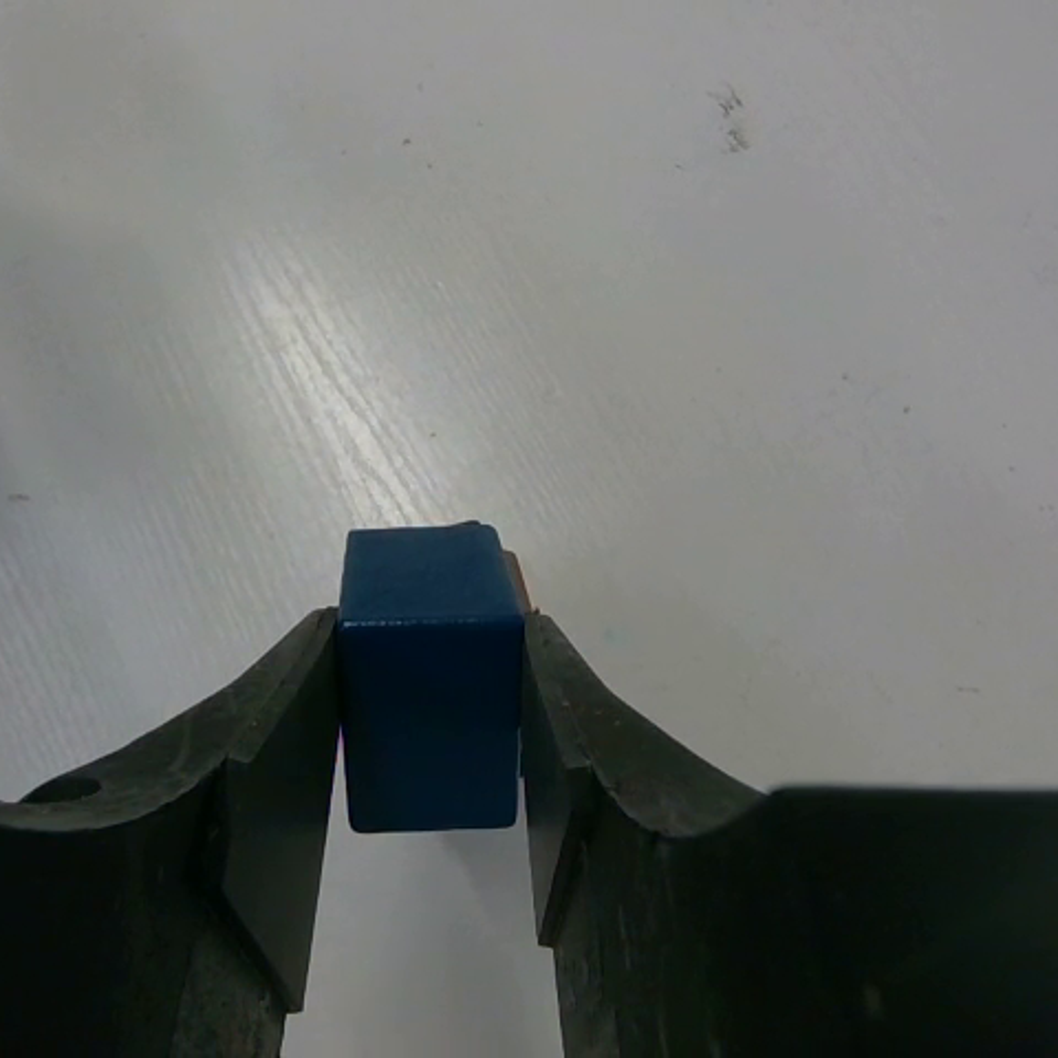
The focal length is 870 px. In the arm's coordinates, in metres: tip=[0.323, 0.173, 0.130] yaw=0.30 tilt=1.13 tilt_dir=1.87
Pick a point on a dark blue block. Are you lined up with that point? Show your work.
Dark blue block: pixel (433, 611)
Going straight down, the gripper lands at: (430, 633)
Error right in the image: about 0.001 m
Error up in the image: about 0.001 m
Image right, in the arm's axes = (cos(yaw), sin(yaw)) = (cos(0.30), sin(0.30)) = (0.955, 0.296)
Image up, in the arm's axes = (-sin(yaw), cos(yaw)) = (-0.296, 0.955)
Move = error right * image right + error up * image up = 0.001 * (0.955, 0.296) + 0.001 * (-0.296, 0.955) = (0.001, 0.001) m
New position = tip + move = (0.323, 0.173) + (0.001, 0.001) = (0.324, 0.174) m
Distance to move = sqrt(0.001^2 + 0.001^2) = 0.001 m
Lined up (within 0.02 m)? 0.001 < 0.02, so yes
